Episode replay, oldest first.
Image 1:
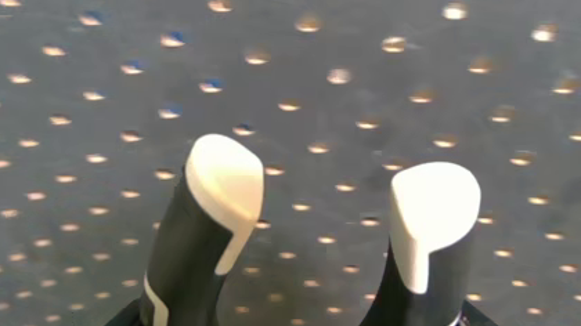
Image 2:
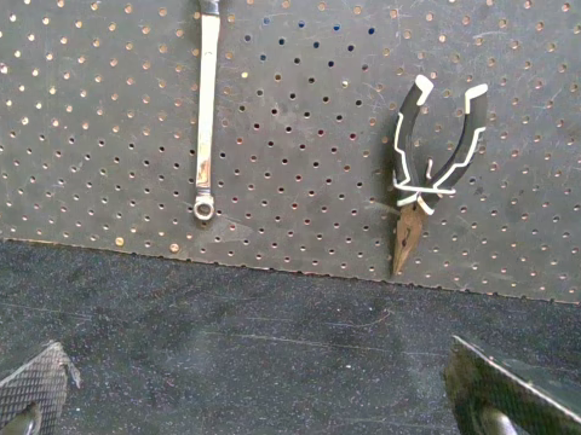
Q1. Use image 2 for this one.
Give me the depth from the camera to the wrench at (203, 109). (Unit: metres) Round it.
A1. 0.31 metres

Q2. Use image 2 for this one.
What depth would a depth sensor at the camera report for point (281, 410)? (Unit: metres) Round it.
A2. 0.25 metres

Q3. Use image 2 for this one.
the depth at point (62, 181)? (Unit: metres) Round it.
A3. 0.33 metres

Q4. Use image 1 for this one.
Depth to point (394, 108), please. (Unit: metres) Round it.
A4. 0.14 metres

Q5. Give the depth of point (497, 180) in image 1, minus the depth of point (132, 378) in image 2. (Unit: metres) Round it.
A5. -0.10 metres

